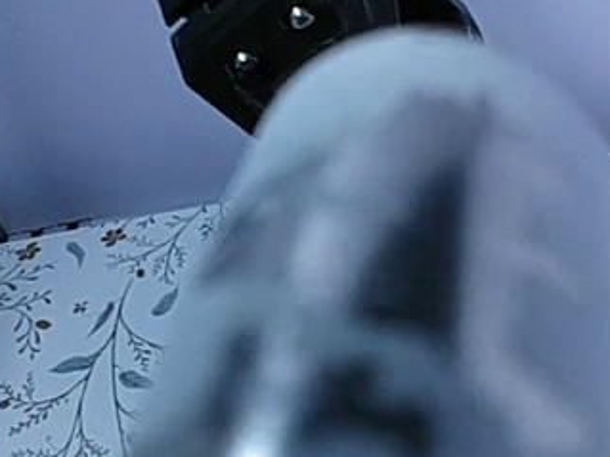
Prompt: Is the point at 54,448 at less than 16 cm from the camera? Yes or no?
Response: no

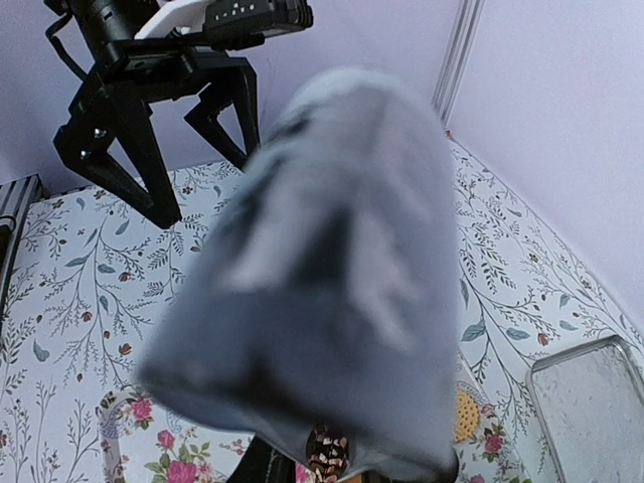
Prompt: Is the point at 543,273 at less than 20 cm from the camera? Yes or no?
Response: no

